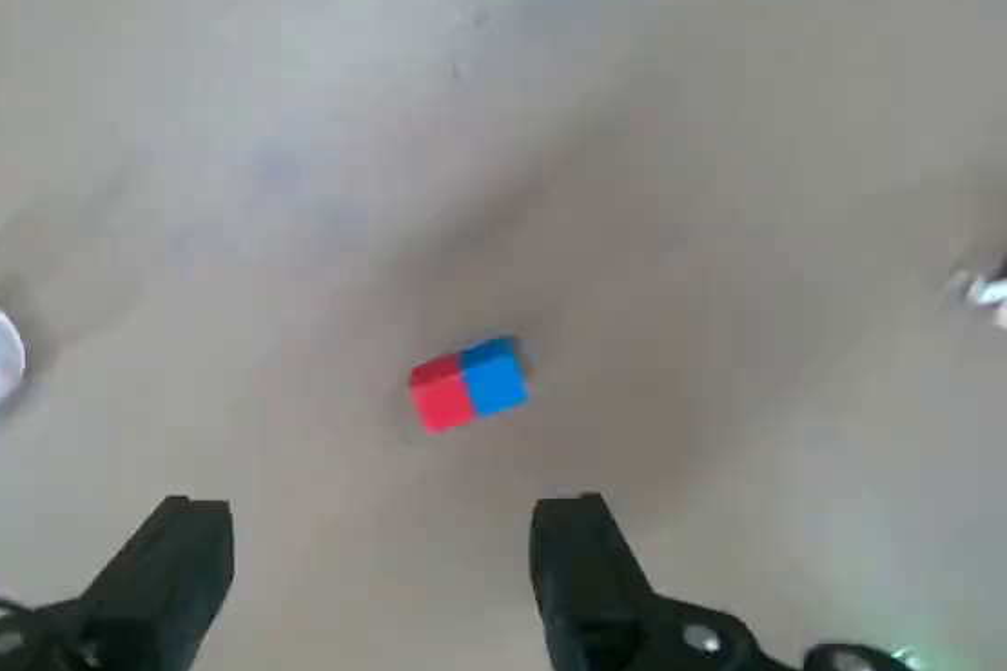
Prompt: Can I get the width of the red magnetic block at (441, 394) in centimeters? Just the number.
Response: 3.4

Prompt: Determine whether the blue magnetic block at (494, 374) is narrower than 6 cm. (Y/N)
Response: Y

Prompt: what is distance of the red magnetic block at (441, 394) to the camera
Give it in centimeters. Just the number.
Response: 45.4

